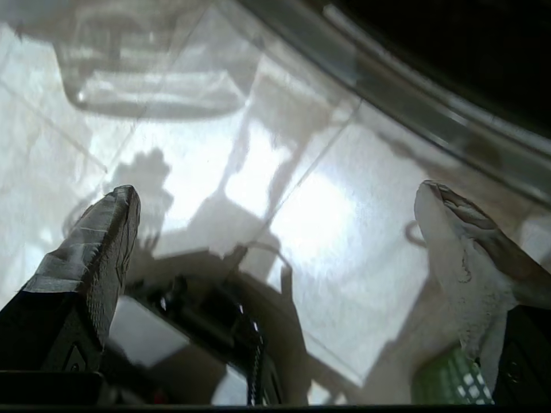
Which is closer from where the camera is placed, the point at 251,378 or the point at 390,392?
the point at 251,378

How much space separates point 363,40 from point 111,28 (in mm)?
604

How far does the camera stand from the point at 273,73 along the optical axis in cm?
69.0

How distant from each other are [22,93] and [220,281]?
0.61 meters

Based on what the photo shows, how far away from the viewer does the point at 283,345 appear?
762 millimetres

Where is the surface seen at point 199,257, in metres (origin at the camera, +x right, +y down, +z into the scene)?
(-0.161, 0.107, 0.767)

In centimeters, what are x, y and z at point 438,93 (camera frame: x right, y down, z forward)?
(14.7, -10.3, 34.8)

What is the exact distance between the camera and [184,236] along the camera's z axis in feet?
2.51

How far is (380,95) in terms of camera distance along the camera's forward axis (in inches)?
14.96

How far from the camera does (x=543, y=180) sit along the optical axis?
33.1cm

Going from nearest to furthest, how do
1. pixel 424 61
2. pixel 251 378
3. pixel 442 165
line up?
pixel 424 61 < pixel 251 378 < pixel 442 165

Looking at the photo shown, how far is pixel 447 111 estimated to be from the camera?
1.178 ft

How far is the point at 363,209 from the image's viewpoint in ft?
2.28

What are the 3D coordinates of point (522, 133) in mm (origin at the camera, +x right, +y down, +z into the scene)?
(205, -61, 324)

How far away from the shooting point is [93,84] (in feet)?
2.48

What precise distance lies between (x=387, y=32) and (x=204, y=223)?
1.723 feet

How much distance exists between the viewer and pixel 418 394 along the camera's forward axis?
0.68 metres

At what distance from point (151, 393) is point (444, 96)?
544 mm

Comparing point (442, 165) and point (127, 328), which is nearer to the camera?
point (127, 328)

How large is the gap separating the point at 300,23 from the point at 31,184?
76.4 cm

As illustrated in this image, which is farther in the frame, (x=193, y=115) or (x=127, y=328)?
(x=193, y=115)

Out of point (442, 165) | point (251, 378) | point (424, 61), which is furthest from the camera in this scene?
point (442, 165)

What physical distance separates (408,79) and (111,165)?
0.64m
